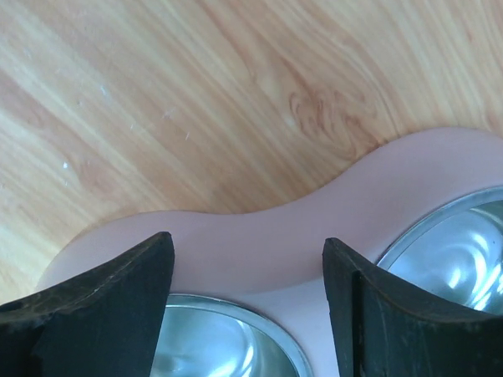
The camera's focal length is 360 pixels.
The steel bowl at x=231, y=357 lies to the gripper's left.
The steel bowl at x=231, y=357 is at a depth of 19.8 centimetres.
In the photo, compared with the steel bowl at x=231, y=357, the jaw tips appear higher.
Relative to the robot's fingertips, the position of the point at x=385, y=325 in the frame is lower.
